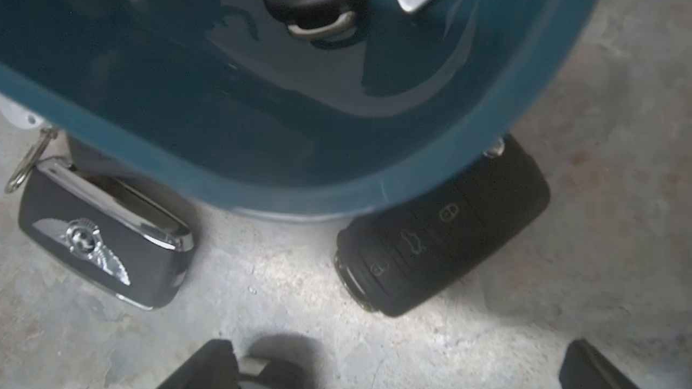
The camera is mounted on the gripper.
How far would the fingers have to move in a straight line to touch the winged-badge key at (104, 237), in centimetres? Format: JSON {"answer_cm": 11.5}
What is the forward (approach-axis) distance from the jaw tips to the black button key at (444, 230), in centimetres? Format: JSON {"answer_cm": 2.2}
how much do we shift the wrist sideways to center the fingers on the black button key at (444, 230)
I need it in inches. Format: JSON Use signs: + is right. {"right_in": 0.5}
